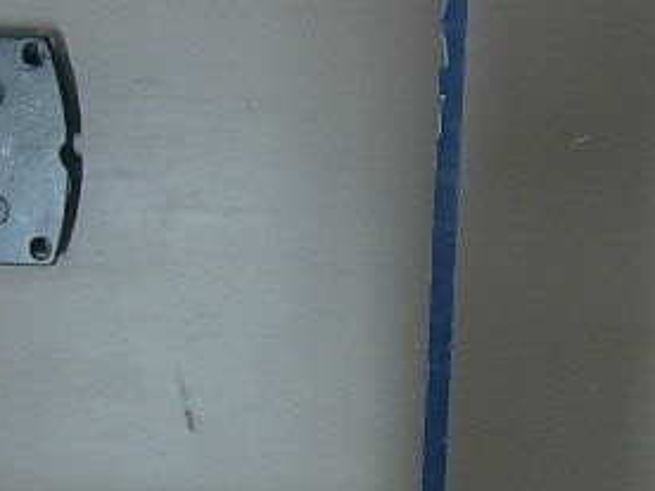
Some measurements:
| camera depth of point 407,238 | 44.4 cm |
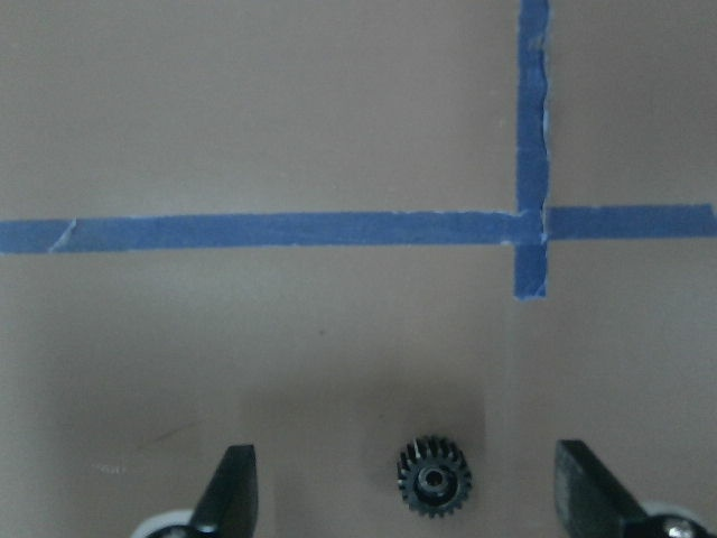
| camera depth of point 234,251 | 15.6 cm |
